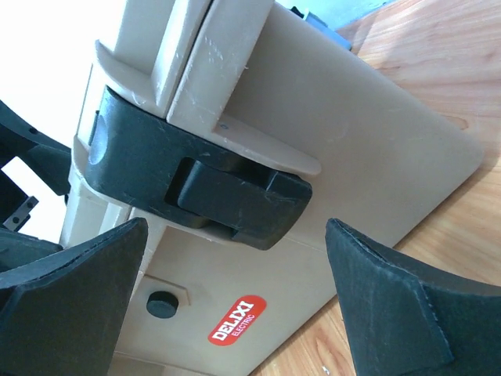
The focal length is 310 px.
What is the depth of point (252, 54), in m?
0.130
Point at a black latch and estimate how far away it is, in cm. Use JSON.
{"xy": [146, 164], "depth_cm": 13.6}
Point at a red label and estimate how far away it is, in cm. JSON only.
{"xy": [247, 309], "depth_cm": 24.5}
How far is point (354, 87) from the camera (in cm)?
14.6
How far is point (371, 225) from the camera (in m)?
0.196
